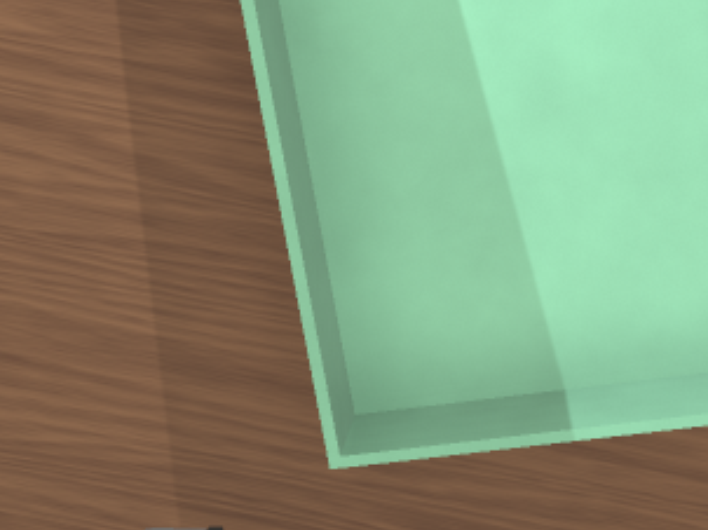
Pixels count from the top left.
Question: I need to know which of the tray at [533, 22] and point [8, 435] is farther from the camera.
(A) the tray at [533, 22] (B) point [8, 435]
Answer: (B)

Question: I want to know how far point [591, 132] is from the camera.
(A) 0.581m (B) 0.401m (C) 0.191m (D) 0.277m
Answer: (B)

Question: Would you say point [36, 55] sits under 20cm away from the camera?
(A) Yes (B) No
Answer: (B)

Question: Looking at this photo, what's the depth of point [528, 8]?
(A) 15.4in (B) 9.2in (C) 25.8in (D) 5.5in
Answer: (A)

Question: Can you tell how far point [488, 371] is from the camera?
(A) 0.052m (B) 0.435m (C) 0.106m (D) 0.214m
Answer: (B)

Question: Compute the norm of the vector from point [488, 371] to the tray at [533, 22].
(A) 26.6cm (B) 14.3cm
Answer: (B)

